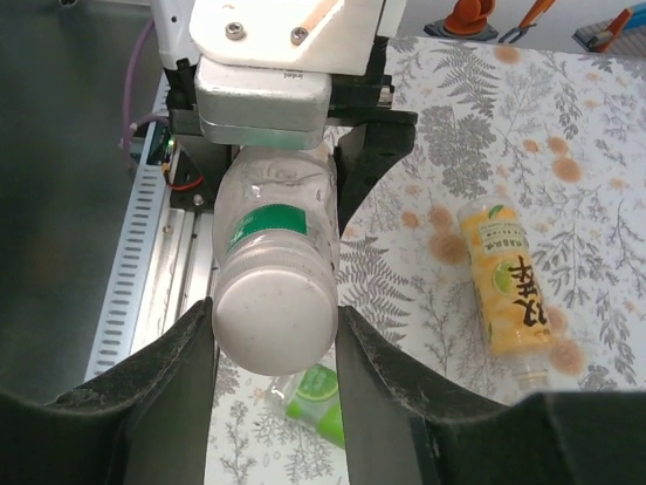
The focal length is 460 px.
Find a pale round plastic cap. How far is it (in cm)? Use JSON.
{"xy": [276, 298], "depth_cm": 13.5}
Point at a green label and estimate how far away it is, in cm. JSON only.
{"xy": [276, 216], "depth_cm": 16.6}
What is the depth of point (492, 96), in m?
0.667
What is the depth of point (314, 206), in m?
0.182
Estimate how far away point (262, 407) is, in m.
0.466
